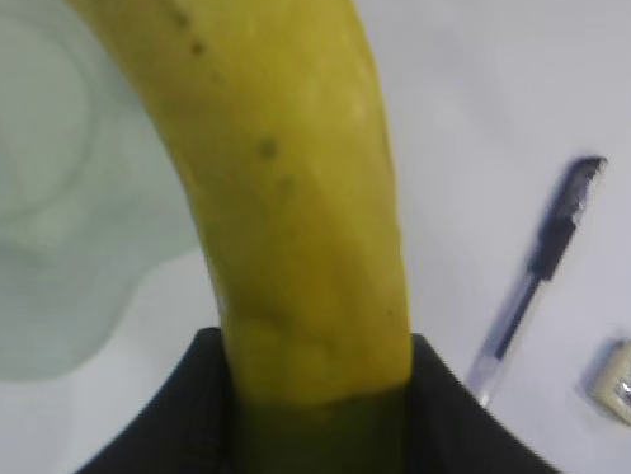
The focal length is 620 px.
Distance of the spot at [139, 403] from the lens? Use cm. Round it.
25
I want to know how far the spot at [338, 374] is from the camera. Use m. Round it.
0.09
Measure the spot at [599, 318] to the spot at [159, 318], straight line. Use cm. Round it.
20
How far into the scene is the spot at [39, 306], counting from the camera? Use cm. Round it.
25
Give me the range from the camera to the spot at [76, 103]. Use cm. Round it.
26
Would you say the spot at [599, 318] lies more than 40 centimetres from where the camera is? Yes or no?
No
